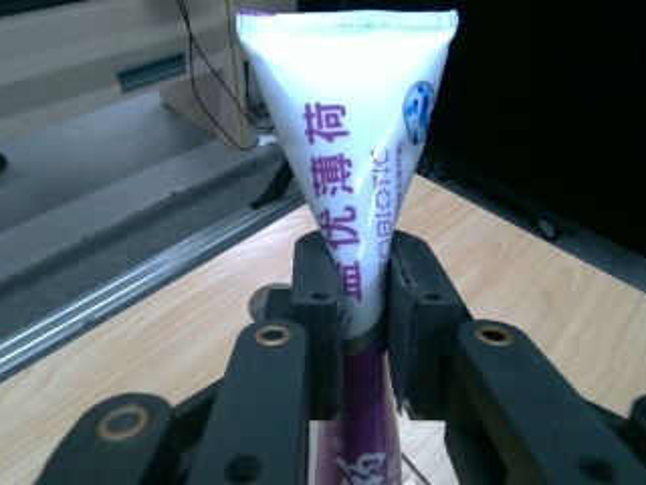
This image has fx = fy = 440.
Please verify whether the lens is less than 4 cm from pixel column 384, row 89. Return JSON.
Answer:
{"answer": false}
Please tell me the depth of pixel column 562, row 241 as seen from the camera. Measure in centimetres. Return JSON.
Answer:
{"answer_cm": 132.5}
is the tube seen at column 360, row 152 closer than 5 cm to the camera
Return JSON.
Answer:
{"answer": false}
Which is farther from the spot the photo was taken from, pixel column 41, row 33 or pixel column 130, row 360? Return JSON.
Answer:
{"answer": "pixel column 41, row 33"}
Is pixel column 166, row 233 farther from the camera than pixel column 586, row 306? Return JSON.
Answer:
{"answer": true}
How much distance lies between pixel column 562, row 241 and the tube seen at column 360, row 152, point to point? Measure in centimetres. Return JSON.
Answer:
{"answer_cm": 143.2}
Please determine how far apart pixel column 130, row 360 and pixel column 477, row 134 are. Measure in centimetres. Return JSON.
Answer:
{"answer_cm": 107.6}
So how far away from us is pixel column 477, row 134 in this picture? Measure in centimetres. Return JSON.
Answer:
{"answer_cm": 117.3}
